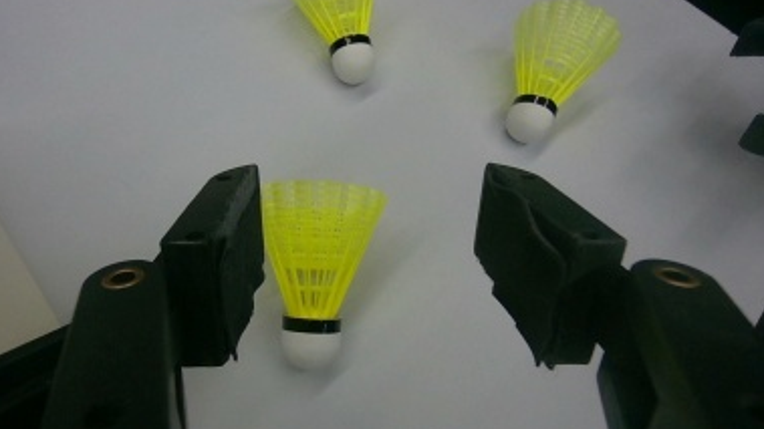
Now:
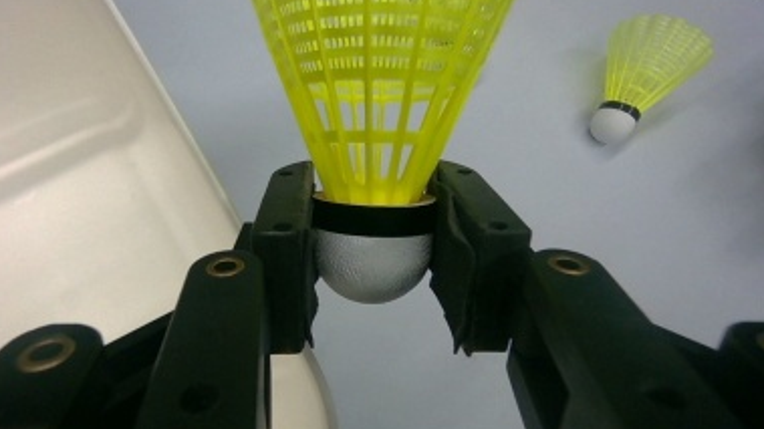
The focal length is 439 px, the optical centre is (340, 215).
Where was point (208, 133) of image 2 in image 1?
[45, 169]
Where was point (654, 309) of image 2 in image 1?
hidden
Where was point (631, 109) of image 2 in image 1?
[547, 102]
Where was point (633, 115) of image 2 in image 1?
[550, 108]
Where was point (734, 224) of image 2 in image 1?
[678, 219]
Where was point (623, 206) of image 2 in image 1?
hidden
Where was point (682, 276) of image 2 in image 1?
hidden
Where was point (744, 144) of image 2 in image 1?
[672, 133]
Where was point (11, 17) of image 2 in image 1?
out of view
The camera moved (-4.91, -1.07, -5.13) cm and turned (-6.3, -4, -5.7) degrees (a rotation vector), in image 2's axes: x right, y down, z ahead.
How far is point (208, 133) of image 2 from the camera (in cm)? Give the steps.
In image 1: (45, 169)
Lens distortion: small
Corrected for the turn = (45, 169) rotated by (6.3, 4, 5.7) degrees = (90, 95)
Shift in x = 90 - 208 = -118 px
Pixels from centre = 90 - 340 = -250 px
Depth = (focal length · move right - pixels from centre · move ahead) / shift = (439 · (-4.91) - (-250) · (-5.13)) / (-118) = (-2155.49 - 1282.5) / (-118) = -3437.99 / (-118) = 29.1 cm
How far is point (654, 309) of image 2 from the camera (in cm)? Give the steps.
In image 1: hidden, so can't triangulate
Depth ≈ 28.5 cm
